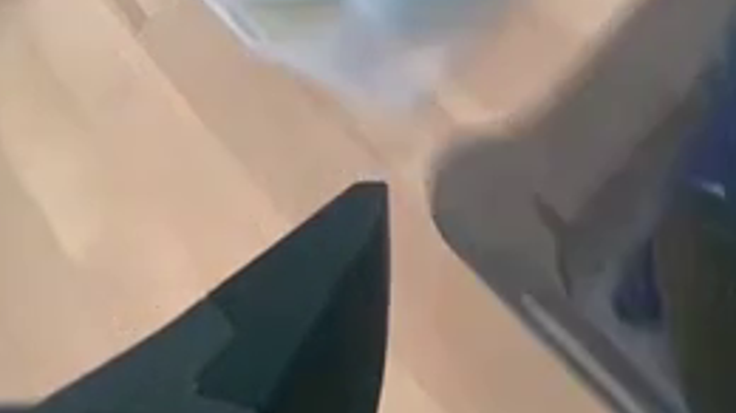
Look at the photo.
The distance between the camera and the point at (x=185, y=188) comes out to forty-four centimetres.
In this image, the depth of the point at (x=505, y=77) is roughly thirty-seven centimetres.
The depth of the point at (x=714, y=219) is nine centimetres.
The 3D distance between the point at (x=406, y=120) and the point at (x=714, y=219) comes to thirty centimetres.
